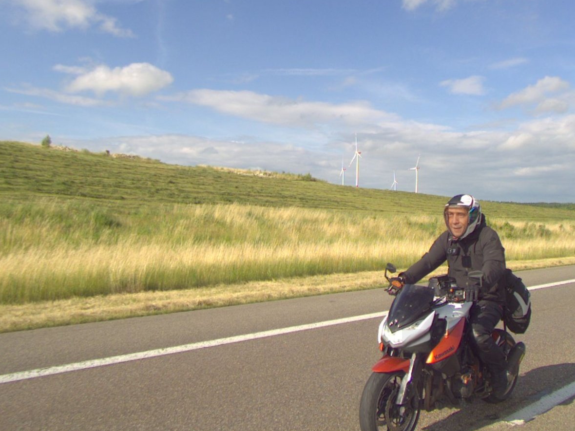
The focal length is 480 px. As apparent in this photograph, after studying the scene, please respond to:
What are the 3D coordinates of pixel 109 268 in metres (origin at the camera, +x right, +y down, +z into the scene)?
(-4.58, 1.32, 12.53)

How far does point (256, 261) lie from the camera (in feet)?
49.4

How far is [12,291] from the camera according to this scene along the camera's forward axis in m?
10.4

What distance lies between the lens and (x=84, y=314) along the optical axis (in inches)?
331

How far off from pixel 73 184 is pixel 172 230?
19.1 metres

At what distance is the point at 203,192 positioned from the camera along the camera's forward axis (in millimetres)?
48945

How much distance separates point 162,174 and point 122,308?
50896 millimetres

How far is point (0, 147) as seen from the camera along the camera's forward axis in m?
56.5

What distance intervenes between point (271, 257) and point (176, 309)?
24.1ft

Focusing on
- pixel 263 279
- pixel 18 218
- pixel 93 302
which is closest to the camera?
pixel 93 302

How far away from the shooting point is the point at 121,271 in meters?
12.2

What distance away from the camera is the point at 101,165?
59316 millimetres

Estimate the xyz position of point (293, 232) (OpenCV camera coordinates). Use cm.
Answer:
(34, 88, 2675)

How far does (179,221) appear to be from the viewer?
27992 mm

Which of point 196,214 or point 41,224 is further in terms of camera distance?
point 196,214

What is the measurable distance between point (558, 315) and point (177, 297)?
770 cm

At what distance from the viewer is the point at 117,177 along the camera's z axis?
4946 centimetres

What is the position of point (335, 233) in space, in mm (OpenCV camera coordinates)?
(2924, 1013, 29031)

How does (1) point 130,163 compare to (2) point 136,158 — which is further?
(2) point 136,158

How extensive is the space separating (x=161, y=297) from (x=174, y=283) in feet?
5.45

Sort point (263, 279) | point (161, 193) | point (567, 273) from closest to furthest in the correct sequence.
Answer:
1. point (263, 279)
2. point (567, 273)
3. point (161, 193)

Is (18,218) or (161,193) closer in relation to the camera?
(18,218)

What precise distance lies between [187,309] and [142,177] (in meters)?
47.1
